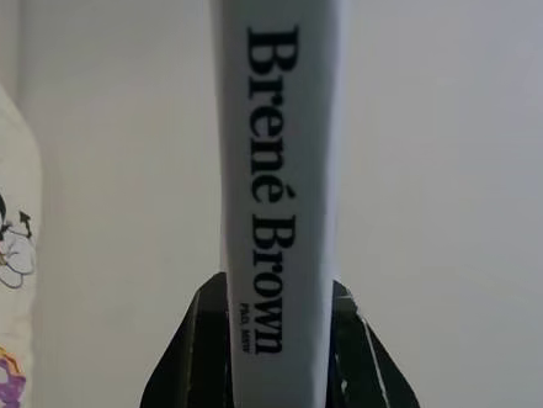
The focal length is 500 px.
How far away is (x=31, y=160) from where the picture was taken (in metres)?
0.75

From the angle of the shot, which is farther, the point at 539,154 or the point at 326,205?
the point at 539,154

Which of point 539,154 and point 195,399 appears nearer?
point 195,399

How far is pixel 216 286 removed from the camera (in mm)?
87

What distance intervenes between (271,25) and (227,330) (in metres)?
0.04

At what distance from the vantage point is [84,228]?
80.0cm

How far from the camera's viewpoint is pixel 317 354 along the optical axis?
0.212 feet

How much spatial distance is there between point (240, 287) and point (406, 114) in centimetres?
86.5

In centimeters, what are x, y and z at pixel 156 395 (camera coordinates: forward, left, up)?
(6.9, 1.6, -2.7)

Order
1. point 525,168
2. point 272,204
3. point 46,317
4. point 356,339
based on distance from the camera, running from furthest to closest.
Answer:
point 525,168 > point 46,317 > point 356,339 > point 272,204

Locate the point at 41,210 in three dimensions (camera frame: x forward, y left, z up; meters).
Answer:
(0.744, 0.351, -0.010)

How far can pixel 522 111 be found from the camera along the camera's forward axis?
875mm

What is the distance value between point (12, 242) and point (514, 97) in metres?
0.82

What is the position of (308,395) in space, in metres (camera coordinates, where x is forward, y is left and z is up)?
(0.066, -0.005, -0.025)

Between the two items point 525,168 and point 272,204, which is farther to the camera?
point 525,168

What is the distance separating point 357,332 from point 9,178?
720 mm

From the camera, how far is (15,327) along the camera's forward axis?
0.61m

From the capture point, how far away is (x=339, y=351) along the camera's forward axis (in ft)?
0.25

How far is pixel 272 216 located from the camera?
0.06 meters

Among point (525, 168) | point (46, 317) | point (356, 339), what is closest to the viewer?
point (356, 339)

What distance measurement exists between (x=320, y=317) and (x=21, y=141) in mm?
775

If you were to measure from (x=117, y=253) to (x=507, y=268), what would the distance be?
587 mm

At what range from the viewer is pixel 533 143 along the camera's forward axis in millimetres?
849
